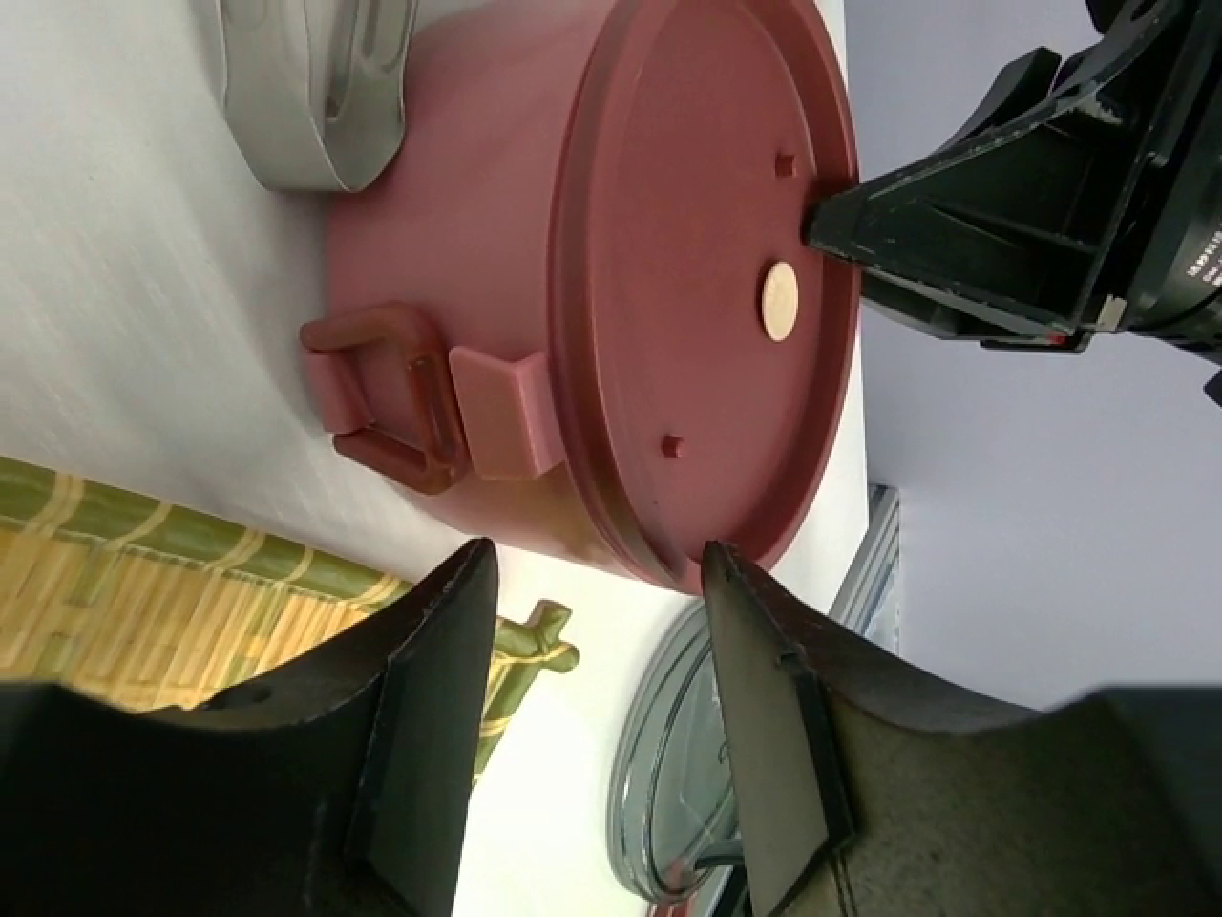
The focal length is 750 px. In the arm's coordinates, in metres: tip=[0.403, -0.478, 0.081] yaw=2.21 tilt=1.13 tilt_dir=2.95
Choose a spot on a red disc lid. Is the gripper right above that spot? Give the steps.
Red disc lid: at (701, 329)
Where the gripper would land: (604, 562)
Offset right in the picture ≈ 0.036 m
Offset up in the picture ≈ 0.045 m
Picture right, in the arm's axes = (cos(yaw), sin(yaw)) = (cos(2.21), sin(2.21)) = (-0.597, 0.803)
Picture up, in the arm's axes = (-sin(yaw), cos(yaw)) = (-0.803, -0.597)
Move = offset right * picture right + offset up * picture up = 0.036 * (-0.597, 0.803) + 0.045 * (-0.803, -0.597) = (-0.058, 0.002) m
New position = tip + move = (0.403, -0.478) + (-0.058, 0.002) = (0.345, -0.476) m
Length of the move = sqrt((-0.058)^2 + 0.002^2) = 0.058 m
Lined up (within 0.02 m)? 0.058 >= 0.02, so no
